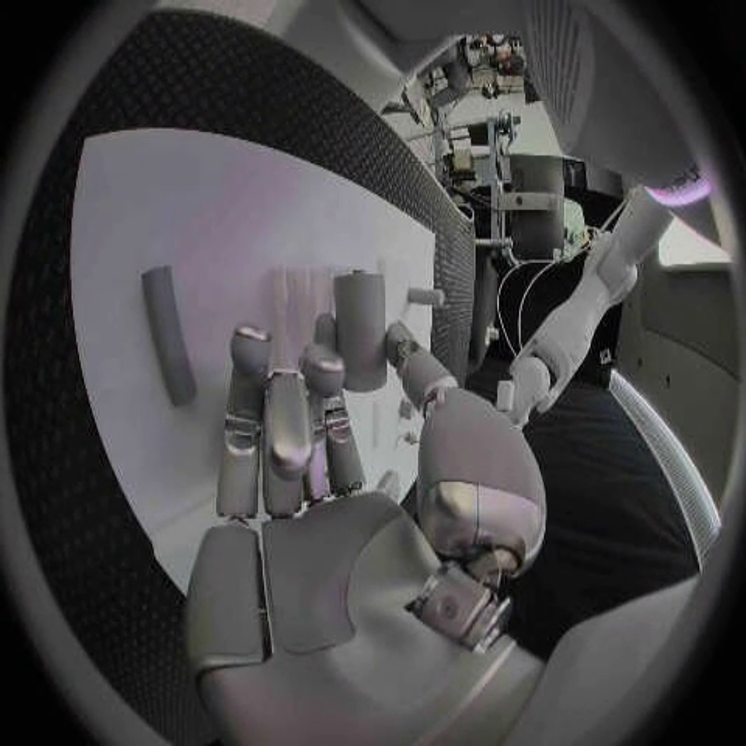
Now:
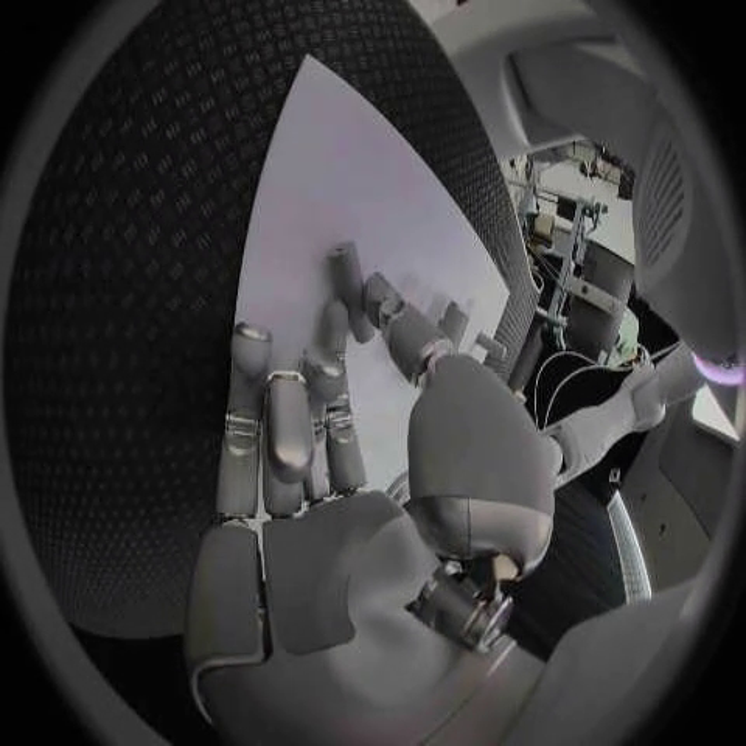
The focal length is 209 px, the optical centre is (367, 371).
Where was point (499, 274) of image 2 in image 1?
[414, 220]
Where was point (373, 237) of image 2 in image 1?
[214, 257]
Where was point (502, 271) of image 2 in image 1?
[420, 217]
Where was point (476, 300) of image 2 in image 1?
[388, 257]
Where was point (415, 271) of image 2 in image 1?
[287, 264]
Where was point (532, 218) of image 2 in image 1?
[449, 159]
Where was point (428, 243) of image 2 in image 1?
[293, 226]
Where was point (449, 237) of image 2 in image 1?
[323, 205]
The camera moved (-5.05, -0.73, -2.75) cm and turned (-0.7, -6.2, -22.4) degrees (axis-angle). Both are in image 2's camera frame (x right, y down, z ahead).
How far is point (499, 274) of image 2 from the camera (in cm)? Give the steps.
Same point in image 1: (414, 220)
Lens distortion: too large to triangulate
Estimated depth ≈ 26.0 cm
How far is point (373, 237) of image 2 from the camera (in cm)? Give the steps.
Same point in image 1: (214, 257)
Lens distortion: too large to triangulate
Estimated depth ≈ 12.0 cm
